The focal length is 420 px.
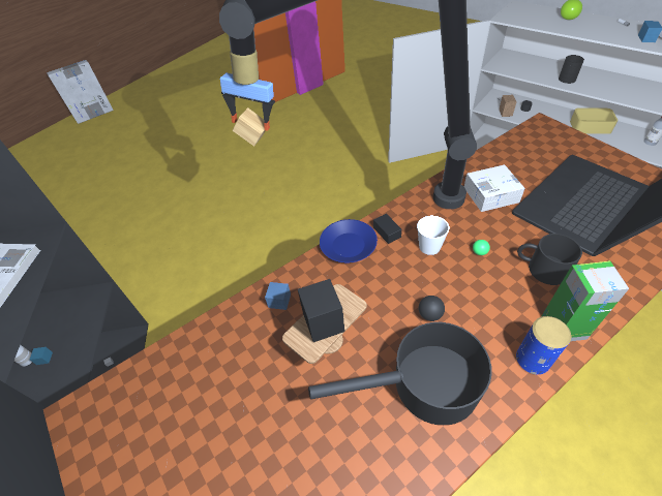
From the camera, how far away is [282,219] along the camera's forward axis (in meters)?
2.070

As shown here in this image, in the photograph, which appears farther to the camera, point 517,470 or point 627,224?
point 517,470

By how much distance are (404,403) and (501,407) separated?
183mm

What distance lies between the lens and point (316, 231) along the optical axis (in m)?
1.999

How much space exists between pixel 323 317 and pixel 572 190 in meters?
0.829

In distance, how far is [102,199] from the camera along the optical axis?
2271 mm

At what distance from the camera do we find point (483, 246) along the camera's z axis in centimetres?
100.7

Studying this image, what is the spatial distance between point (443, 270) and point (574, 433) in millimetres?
816

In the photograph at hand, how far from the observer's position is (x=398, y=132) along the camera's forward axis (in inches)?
84.92

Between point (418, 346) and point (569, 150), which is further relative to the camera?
point (569, 150)

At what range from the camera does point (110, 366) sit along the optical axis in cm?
160.8

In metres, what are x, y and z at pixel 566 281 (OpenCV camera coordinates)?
(0.451, 0.064, 0.795)

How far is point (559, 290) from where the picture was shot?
82.5 cm

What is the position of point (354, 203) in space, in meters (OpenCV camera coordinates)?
(0.118, -0.229, 2.109)

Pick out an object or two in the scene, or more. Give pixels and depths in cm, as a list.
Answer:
- mug [555,251]: 99.6 cm
- box [387,228]: 107.1 cm

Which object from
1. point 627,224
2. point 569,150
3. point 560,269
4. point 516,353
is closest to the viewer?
point 516,353

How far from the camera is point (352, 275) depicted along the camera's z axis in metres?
1.025

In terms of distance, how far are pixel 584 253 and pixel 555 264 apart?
16.6cm
